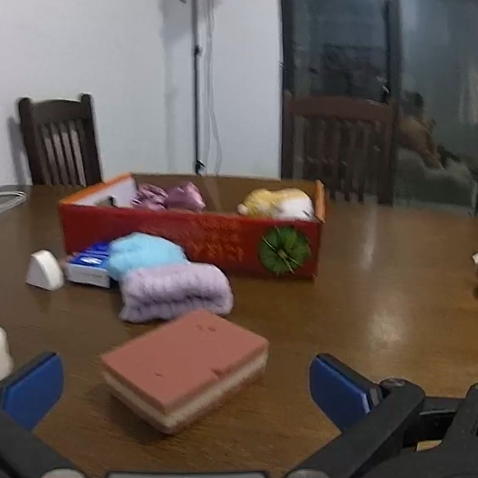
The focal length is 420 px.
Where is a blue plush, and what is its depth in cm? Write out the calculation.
Location: (135, 251)
Edges: (108, 261), (175, 244)
Apparent span = √((175 - 108)² + (261 - 244)²) = 69 px
True span ≈ 7.5 cm
Depth = focal length · true span / apparent span = 420 · 7.5 / 69 = 45.7 cm
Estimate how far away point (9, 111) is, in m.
1.03
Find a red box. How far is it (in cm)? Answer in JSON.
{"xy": [260, 246], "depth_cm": 45.3}
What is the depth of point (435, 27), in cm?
164.3
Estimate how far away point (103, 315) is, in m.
0.40
